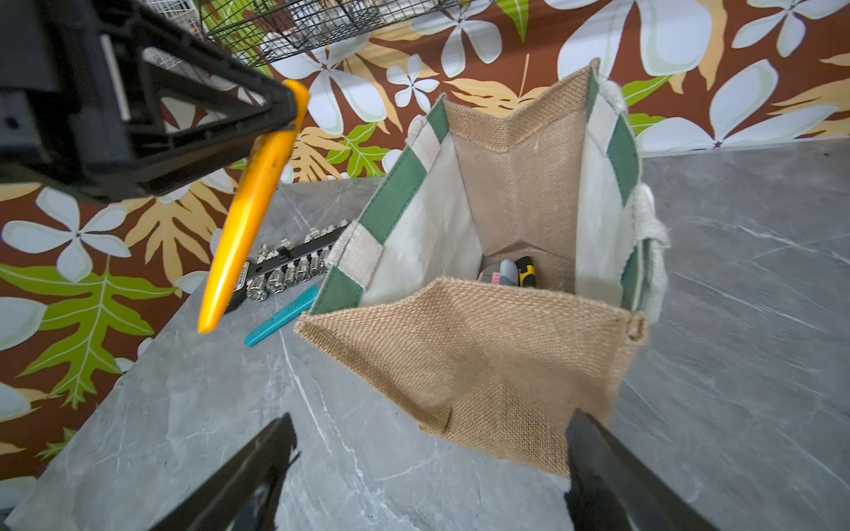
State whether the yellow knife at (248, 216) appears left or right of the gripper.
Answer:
Left
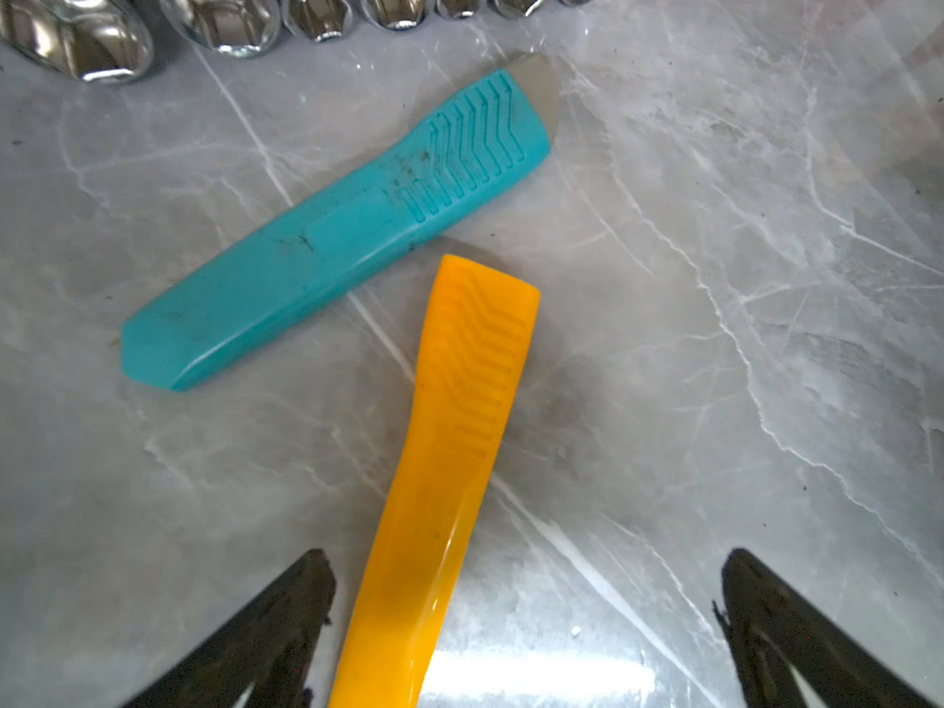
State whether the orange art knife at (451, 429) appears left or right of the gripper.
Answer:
Left
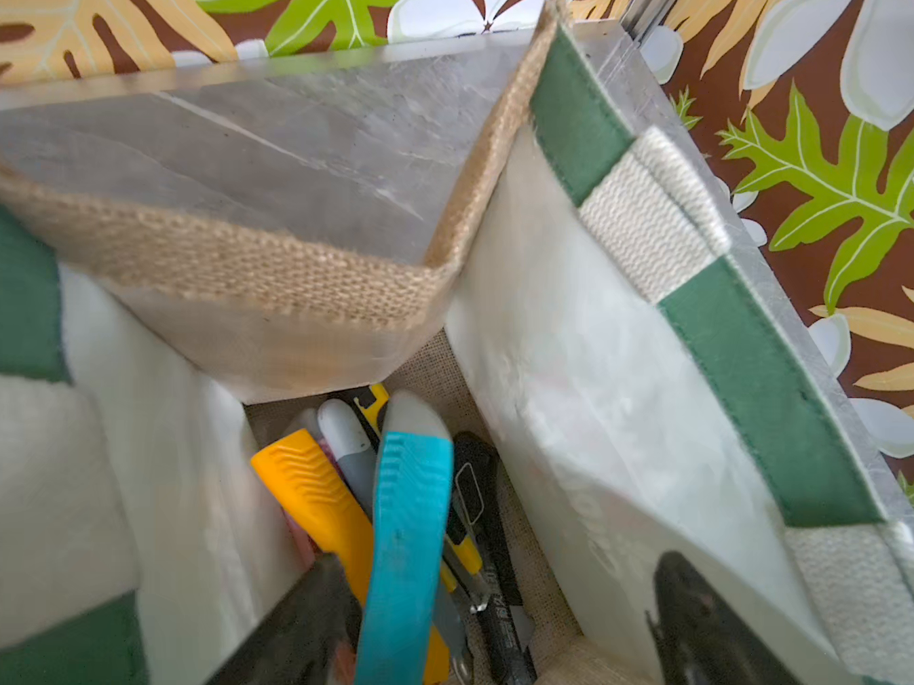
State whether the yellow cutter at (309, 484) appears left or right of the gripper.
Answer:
Left
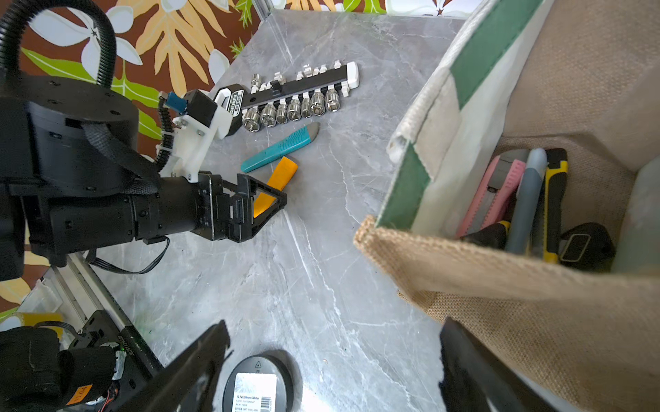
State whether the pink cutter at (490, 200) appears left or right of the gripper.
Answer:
Right
